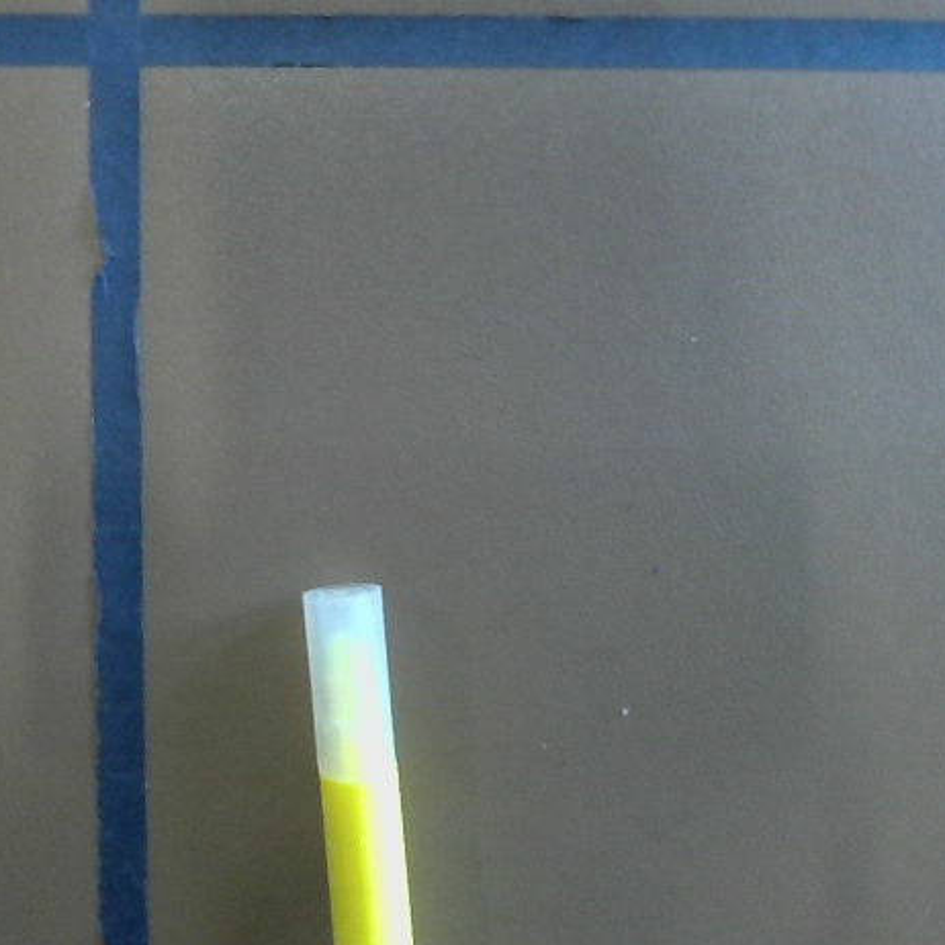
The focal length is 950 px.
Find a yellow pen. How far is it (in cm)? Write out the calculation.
Position in the image: (365, 821)
Edges: (319, 788), (397, 781)
Size in the image = √((397 − 319)² + (788 − 781)²) = 78 px
Physical size ≈ 1.5 cm
Distance from the camera = focal length × physical size / size in the image = 950 × 1.5 / 78 = 18.3 cm
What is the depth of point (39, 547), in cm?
19.1
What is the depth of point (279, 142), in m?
0.188
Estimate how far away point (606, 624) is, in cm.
19.4
